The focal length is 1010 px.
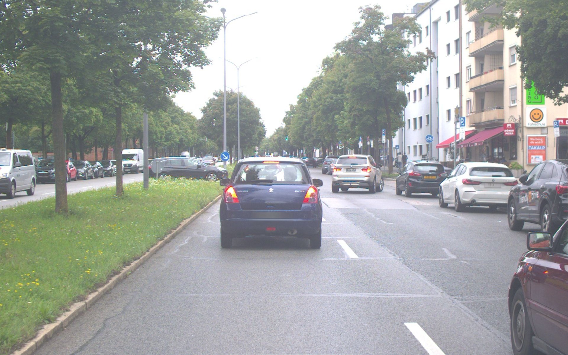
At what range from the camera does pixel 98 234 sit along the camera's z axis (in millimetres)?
15881

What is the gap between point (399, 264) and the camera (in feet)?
47.9

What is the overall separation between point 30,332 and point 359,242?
11293mm

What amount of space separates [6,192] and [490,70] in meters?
48.5

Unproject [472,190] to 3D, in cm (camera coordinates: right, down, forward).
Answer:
(540, 48, 2884)

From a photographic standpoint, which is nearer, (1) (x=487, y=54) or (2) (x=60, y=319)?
(2) (x=60, y=319)

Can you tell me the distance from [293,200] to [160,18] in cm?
742

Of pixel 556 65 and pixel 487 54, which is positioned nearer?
pixel 556 65

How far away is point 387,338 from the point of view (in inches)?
337

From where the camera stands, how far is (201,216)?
2369cm

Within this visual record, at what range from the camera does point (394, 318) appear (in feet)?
31.9

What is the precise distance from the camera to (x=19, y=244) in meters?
13.7

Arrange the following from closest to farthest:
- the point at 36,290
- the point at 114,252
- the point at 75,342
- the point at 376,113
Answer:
the point at 75,342 → the point at 36,290 → the point at 114,252 → the point at 376,113

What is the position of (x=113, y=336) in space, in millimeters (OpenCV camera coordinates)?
(-1432, 1372, 8606)

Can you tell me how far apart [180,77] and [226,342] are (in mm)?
20618

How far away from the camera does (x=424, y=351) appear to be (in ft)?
26.3

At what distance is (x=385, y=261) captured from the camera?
14928mm

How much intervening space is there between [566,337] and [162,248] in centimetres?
1007

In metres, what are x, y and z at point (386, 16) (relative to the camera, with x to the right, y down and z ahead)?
(7.33, -10.99, 71.12)

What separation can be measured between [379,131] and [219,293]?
6687cm

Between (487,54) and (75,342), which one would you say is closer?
(75,342)

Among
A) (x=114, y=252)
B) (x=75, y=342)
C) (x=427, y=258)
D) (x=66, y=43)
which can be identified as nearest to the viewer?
(x=75, y=342)

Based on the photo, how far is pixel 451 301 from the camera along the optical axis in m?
10.9
